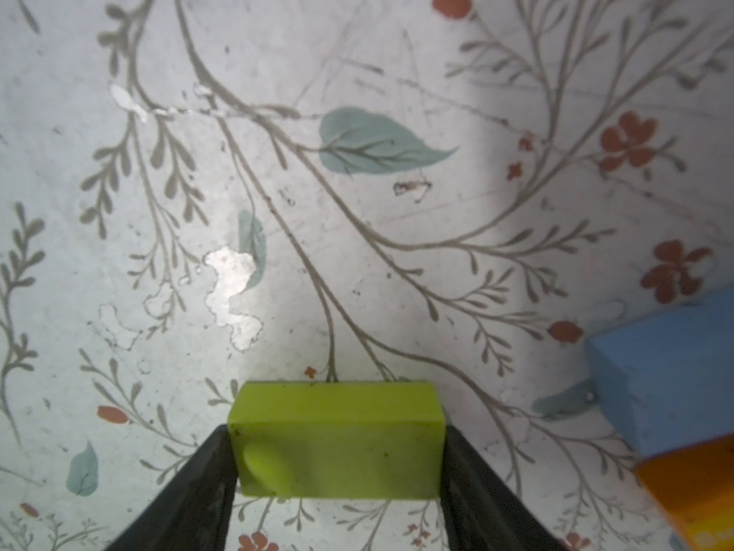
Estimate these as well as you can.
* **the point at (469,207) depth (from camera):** 8.0 cm
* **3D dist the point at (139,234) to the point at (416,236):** 7.5 cm
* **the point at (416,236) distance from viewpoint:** 8.2 cm
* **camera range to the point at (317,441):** 8.5 cm
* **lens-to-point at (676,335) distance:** 8.4 cm
